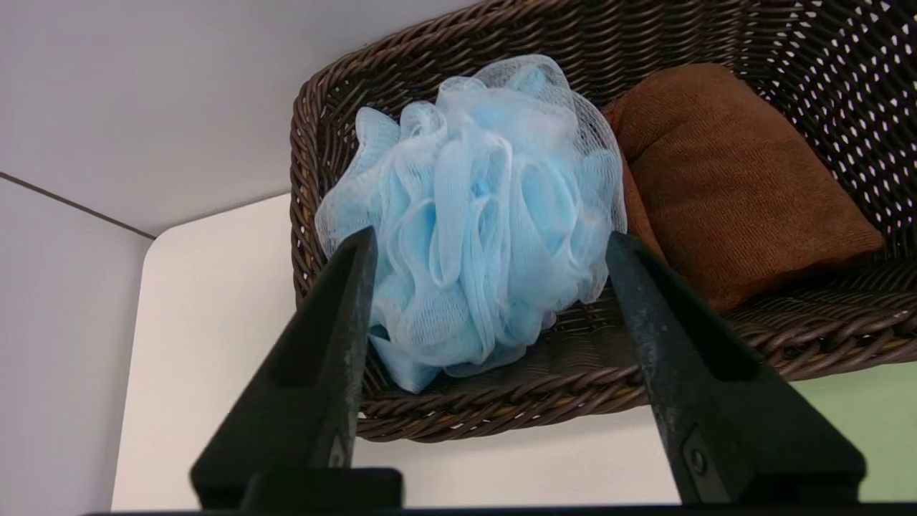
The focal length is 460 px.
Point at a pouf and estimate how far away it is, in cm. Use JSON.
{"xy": [472, 214], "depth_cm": 17.4}
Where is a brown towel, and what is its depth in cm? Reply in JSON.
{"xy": [746, 186], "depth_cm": 20.2}
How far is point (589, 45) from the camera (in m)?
0.246
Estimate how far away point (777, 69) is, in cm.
25.6
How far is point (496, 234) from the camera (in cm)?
17.4
